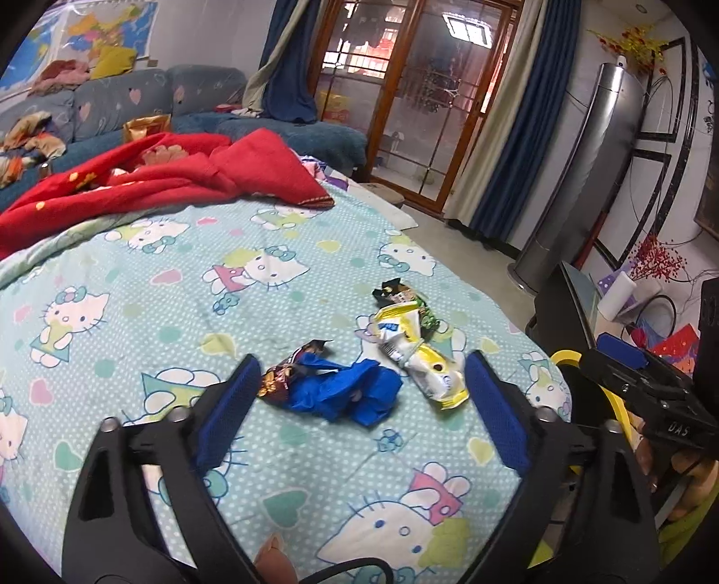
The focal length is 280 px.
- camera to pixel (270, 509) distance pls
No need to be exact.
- 0.12 m
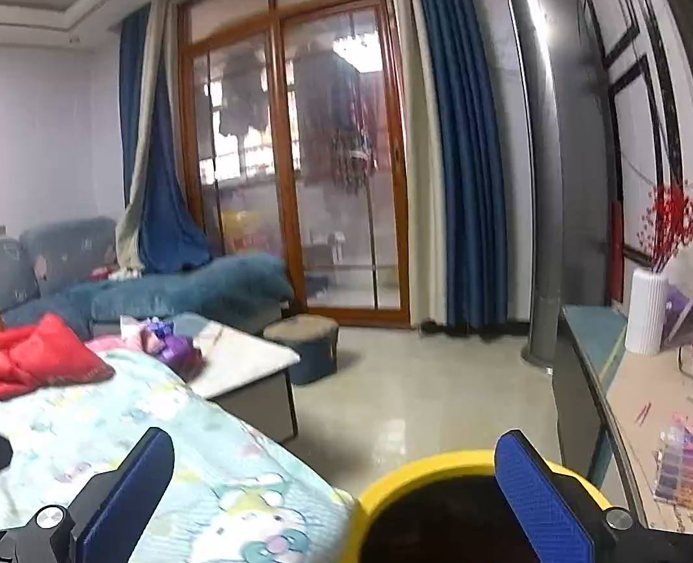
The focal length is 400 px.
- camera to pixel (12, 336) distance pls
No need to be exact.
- 0.59 m
